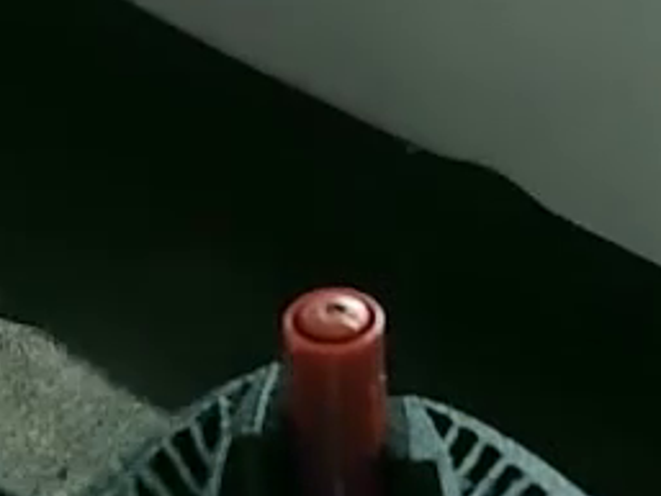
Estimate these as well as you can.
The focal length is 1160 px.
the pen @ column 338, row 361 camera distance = 0.112 m
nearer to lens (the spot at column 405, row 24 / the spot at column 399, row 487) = the spot at column 399, row 487
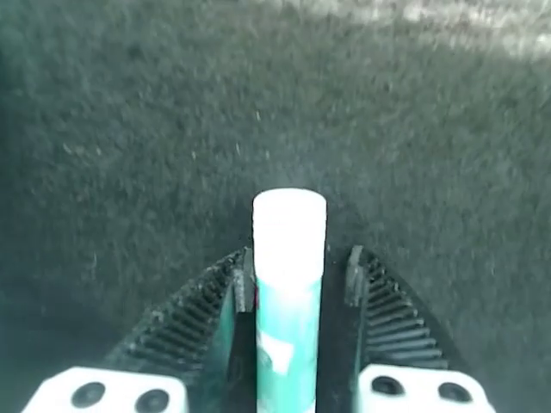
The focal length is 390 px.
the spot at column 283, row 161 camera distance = 0.118 m
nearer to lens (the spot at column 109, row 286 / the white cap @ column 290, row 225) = the white cap @ column 290, row 225
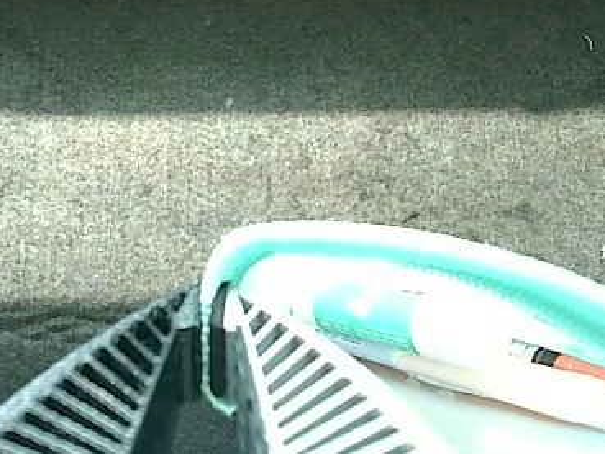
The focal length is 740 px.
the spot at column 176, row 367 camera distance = 0.127 m
